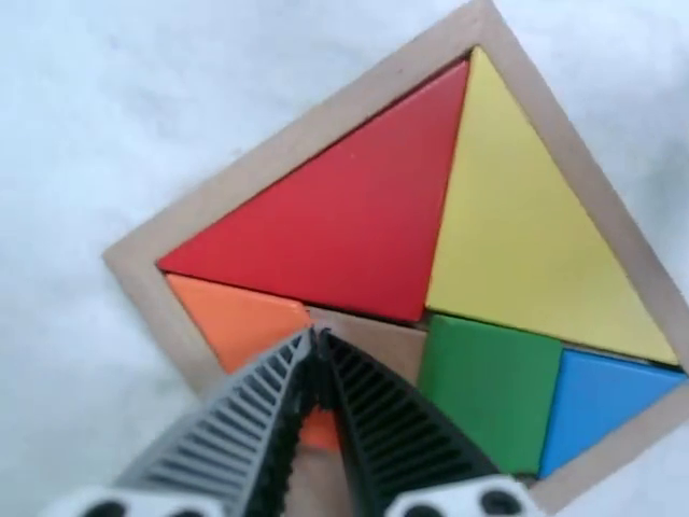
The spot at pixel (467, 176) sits 12cm from the camera.
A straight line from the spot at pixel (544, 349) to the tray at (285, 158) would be 8cm long.
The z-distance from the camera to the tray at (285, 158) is 12cm.
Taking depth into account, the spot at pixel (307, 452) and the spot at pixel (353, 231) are 6cm apart.
